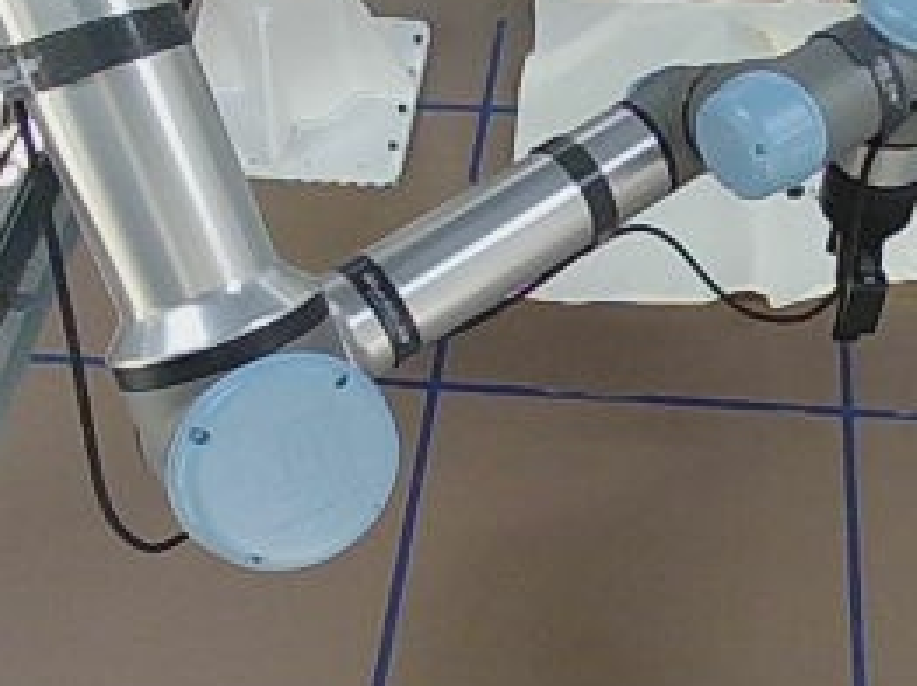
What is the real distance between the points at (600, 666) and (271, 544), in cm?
48.2
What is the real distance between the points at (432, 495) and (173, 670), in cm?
26.8
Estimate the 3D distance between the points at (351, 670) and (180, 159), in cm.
57.0
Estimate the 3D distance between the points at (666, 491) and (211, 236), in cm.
62.2
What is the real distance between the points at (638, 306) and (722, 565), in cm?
30.5
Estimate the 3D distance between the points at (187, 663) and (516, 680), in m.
0.278
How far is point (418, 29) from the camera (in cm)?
154.2
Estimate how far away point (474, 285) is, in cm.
84.8
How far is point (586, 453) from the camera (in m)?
1.207
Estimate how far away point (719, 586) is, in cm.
112.8
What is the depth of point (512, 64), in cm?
152.3
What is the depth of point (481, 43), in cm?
155.1
